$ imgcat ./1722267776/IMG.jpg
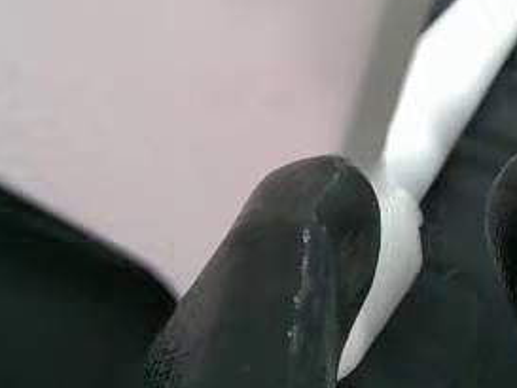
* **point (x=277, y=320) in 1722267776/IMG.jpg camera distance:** 6.5 centimetres.
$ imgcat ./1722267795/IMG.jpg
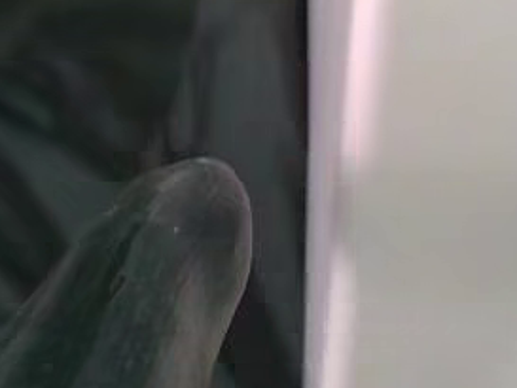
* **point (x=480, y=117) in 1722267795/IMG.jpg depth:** 9.3 centimetres.
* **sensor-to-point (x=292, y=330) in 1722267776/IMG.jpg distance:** 6.4 centimetres.
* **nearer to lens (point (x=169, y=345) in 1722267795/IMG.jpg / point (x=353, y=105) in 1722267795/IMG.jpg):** Point (x=169, y=345) in 1722267795/IMG.jpg.
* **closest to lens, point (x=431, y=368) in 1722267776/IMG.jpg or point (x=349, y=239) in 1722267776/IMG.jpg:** Point (x=349, y=239) in 1722267776/IMG.jpg.
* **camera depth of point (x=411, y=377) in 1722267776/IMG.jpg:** 23.8 centimetres.
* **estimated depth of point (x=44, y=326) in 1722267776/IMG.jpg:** 22.4 centimetres.
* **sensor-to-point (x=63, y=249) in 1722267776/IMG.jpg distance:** 24.4 centimetres.
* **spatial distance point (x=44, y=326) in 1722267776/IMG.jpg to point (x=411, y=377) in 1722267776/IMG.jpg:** 10.9 centimetres.
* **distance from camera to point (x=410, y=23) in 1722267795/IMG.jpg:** 8.8 centimetres.
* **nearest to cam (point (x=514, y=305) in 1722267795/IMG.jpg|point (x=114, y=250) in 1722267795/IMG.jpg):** Point (x=114, y=250) in 1722267795/IMG.jpg.
